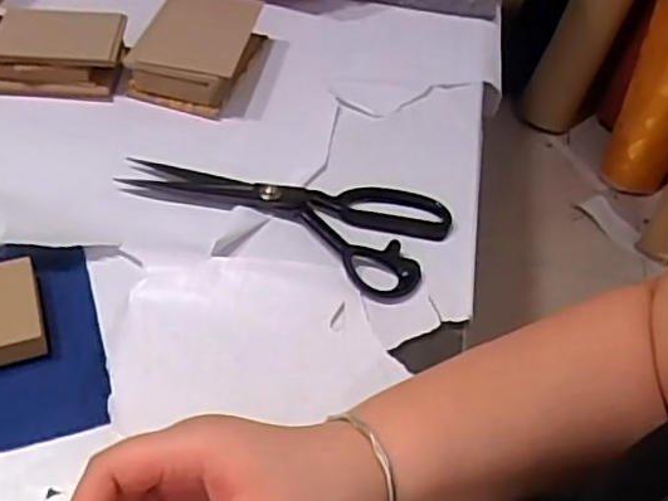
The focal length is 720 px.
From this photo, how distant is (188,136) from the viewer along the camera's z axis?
591 millimetres

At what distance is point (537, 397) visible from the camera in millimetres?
378

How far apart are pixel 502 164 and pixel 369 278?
1273 mm

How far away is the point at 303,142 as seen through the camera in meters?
0.605

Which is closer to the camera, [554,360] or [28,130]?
[554,360]

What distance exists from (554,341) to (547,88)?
5.158 ft

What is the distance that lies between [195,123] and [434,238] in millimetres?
224

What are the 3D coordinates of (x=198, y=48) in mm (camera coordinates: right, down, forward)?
(-132, -196, 694)

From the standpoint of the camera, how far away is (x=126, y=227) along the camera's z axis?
51.1cm

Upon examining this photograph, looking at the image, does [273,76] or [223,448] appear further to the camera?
[273,76]

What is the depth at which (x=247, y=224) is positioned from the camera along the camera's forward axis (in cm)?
52.5

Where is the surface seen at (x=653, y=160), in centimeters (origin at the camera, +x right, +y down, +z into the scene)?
(71.3, -20.1, 163.3)

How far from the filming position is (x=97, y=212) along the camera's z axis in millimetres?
516

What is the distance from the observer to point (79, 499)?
302mm

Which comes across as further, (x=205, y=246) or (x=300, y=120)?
(x=300, y=120)

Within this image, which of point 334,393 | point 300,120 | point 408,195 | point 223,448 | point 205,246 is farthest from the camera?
point 300,120

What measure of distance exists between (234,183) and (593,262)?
46.46 inches

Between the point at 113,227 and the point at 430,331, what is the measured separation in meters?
0.234

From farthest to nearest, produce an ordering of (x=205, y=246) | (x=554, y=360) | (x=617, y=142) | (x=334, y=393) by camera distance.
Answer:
(x=617, y=142)
(x=205, y=246)
(x=334, y=393)
(x=554, y=360)

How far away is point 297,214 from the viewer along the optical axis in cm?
53.7

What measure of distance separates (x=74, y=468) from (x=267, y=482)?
0.148 metres

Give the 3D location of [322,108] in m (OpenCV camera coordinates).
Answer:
(-0.010, -0.124, 0.631)

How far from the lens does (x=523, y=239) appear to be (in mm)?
1544
